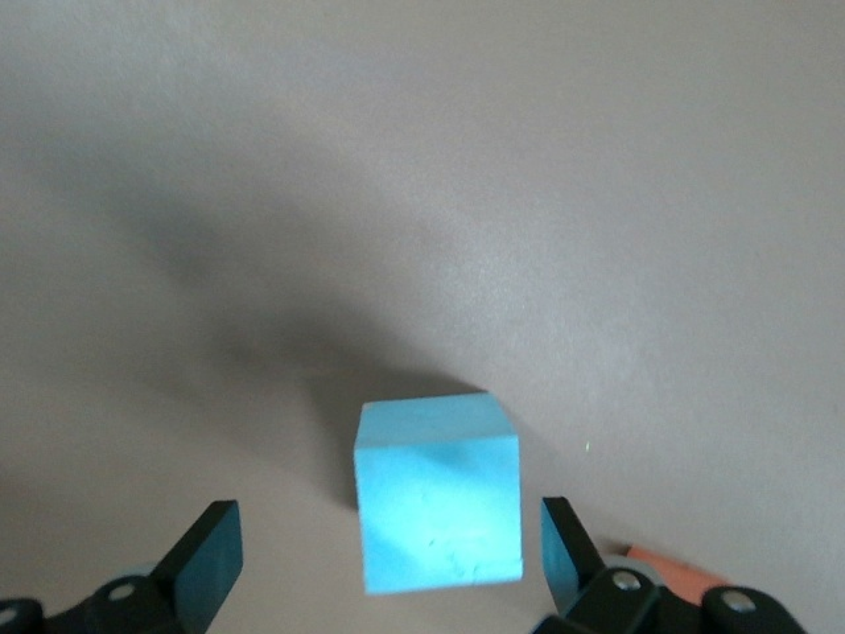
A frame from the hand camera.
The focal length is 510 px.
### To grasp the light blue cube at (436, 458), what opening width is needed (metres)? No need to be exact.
About 0.06 metres across.

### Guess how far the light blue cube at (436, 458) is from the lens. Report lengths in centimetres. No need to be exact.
The light blue cube at (436, 458) sits about 19 centimetres away.

